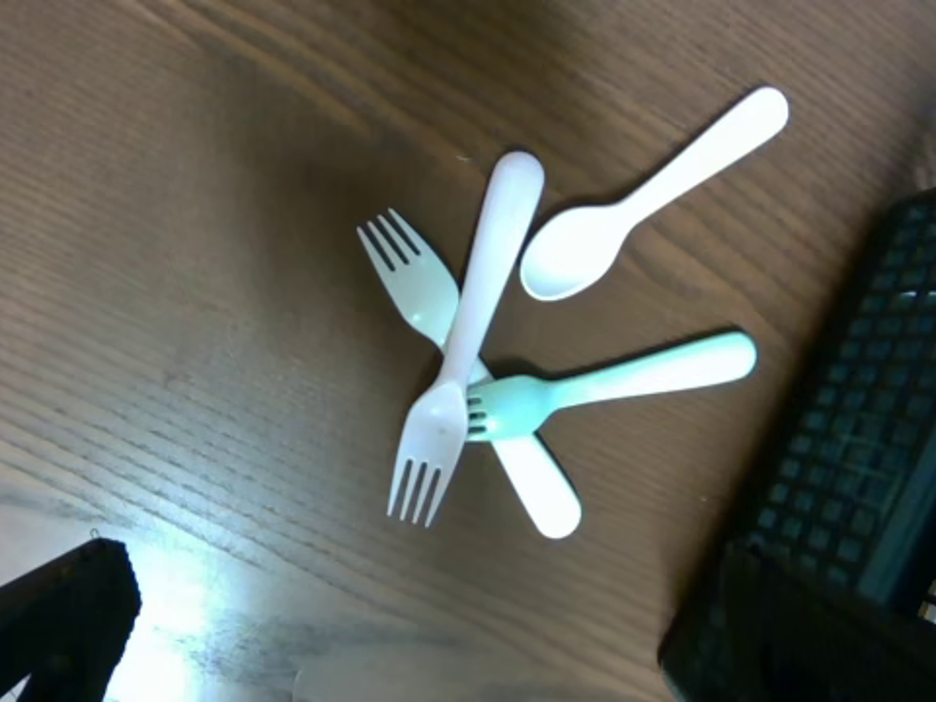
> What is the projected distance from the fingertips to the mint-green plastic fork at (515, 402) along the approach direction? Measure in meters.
Roughly 0.16 m
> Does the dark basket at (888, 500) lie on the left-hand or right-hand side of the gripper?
Right
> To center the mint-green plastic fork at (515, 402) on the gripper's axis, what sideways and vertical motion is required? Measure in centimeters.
4 cm right, 6 cm down
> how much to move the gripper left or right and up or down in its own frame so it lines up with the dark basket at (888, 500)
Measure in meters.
0.17 m right, 0.08 m down
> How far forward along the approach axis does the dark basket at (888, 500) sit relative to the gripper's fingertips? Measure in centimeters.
Roughly 11 cm
